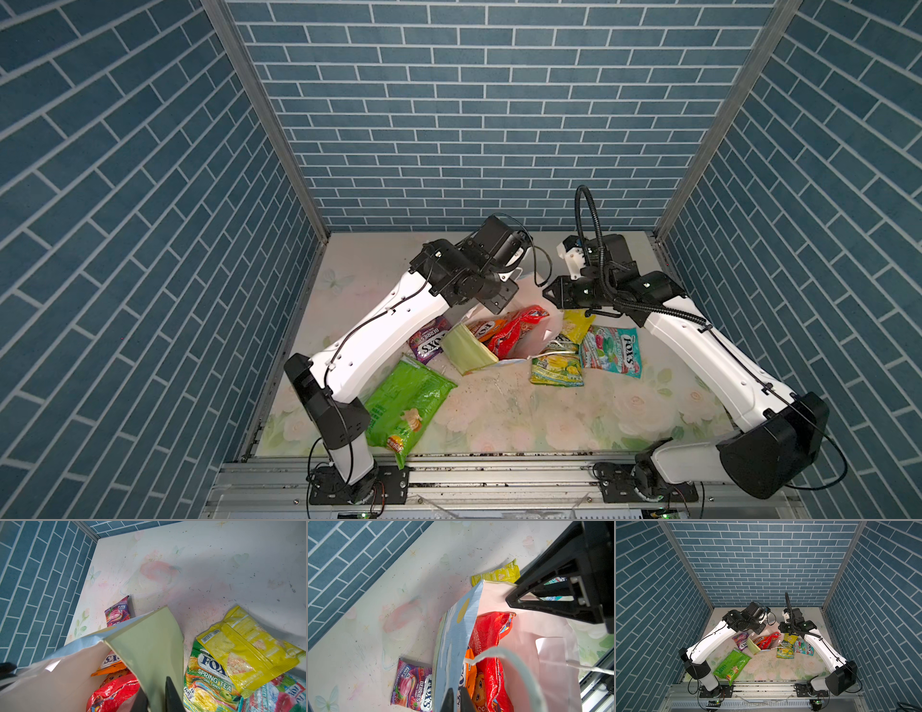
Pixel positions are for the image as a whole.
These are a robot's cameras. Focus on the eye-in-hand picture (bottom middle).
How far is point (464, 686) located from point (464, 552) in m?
0.42

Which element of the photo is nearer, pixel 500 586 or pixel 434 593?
pixel 500 586

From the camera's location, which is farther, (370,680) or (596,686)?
(370,680)

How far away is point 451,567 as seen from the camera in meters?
0.46

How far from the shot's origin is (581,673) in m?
0.34

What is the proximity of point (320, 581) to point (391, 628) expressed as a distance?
0.817ft

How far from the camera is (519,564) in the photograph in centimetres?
42.5

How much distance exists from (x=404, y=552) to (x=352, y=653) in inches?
16.58

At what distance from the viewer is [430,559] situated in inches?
18.61

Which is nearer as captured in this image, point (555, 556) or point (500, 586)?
point (555, 556)

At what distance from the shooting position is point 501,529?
1.521ft

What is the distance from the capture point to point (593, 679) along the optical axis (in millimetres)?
326

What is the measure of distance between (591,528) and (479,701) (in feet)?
0.78

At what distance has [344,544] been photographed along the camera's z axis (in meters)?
0.36

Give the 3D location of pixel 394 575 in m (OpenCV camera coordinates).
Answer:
(-0.271, -0.153, 0.479)

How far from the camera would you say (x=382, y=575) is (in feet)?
1.59

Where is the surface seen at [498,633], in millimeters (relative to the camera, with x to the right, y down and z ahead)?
(56, 25, 181)
